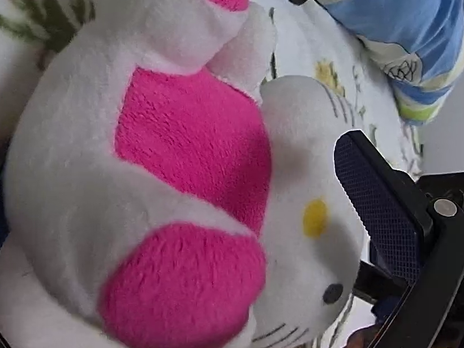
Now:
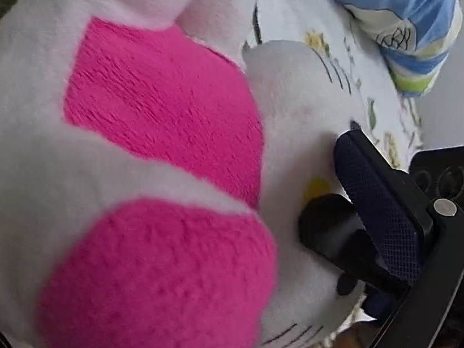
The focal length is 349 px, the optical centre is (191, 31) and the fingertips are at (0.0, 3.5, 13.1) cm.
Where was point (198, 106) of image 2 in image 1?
[218, 140]
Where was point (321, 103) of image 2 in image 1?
[325, 135]
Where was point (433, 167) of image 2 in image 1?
[433, 190]
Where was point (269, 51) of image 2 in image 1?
[282, 86]
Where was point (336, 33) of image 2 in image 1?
[346, 62]
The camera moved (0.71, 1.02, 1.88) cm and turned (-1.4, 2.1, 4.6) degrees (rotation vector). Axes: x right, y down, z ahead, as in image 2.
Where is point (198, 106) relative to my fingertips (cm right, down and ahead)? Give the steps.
Match in image 1: (218, 140)
Lens distortion: too large to triangulate
Estimated depth: about 8.1 cm
Right of the camera = (x - centre x) * depth / focal length = (198 - 191) * 8.1 / 349 = 0.2 cm
Down from the camera = (y - centre y) * depth / focal length = (106 - 31) * 8.1 / 349 = 1.7 cm
Offset = (right, down, depth) - fingertips = (0.2, 1.7, 8.1) - (0.0, 3.5, 13.1) = (0.2, -1.8, -5.0) cm
Between the fingers? no
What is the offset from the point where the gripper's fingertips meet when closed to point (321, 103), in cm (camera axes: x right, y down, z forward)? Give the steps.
Match in image 1: (325, 135)
Lens distortion: too large to triangulate
Estimated depth: about 11.2 cm
Right of the camera: about 4.5 cm
Down from the camera: about 2.5 cm
Offset = (right, down, depth) - fingertips = (4.5, 2.5, 11.2) - (0.0, 3.5, 13.1) = (4.5, -1.0, -1.9) cm
Between the fingers? maybe
